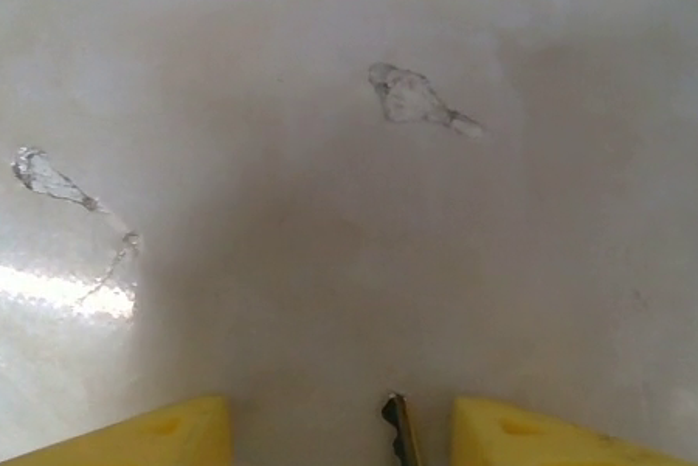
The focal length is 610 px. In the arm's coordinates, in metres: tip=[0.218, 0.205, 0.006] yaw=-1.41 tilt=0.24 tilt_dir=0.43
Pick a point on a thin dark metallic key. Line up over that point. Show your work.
Thin dark metallic key: pixel (404, 455)
Spot straight below the gripper: (341, 424)
Error right in the image ≈ 0.010 m
Error up in the image ≈ -0.005 m
Image right, in the arm's axes = (cos(yaw), sin(yaw)) = (cos(-1.41), sin(-1.41)) = (0.160, -0.987)
Image up, in the arm's axes = (-sin(yaw), cos(yaw)) = (0.987, 0.160)
Move = error right × image right + error up × image up = 0.010 × (0.160, -0.987) + (-0.005) × (0.987, 0.160) = (-0.003, -0.011) m
Goal = tip + move = (0.218, 0.205) + (-0.003, -0.011) = (0.215, 0.194) m
Distance to move = √((-0.003)² + (-0.011)²) = 0.011 m
Already lined up (within 0.02 m)? 0.011 < 0.02, so yes
